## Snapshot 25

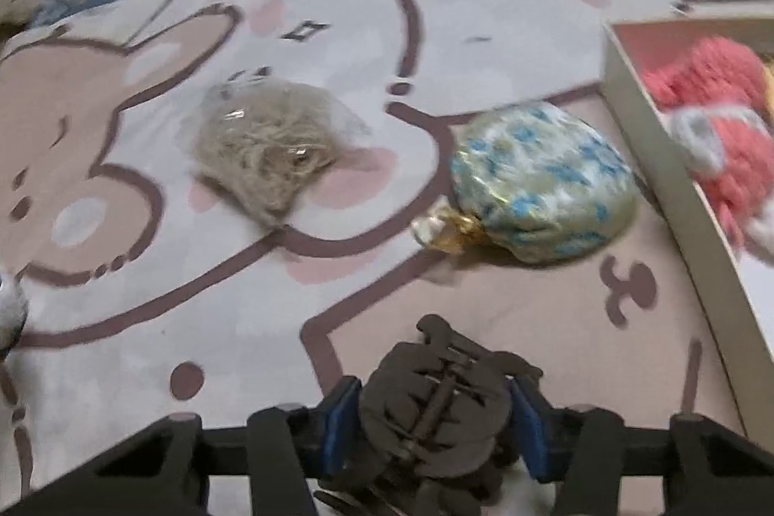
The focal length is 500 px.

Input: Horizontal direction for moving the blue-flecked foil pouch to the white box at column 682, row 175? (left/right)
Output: right
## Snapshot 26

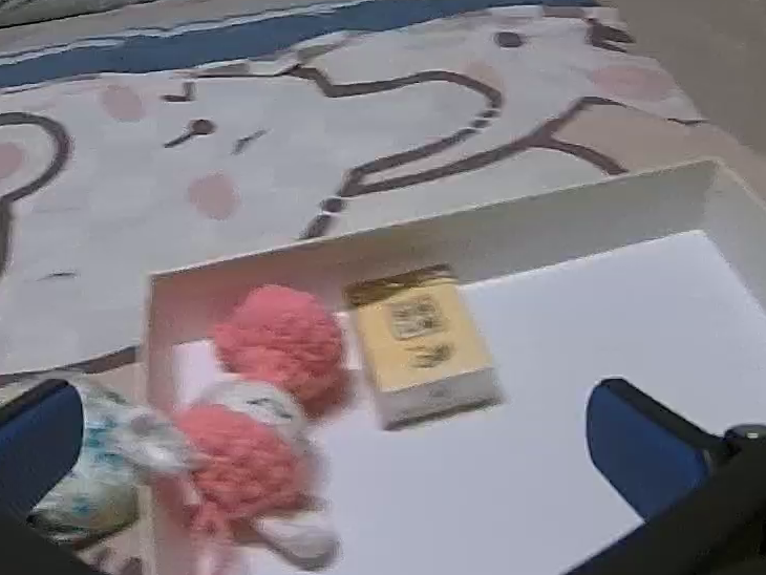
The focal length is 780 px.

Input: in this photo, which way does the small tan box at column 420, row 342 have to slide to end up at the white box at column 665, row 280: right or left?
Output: right
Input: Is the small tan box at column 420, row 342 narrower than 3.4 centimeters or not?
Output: no
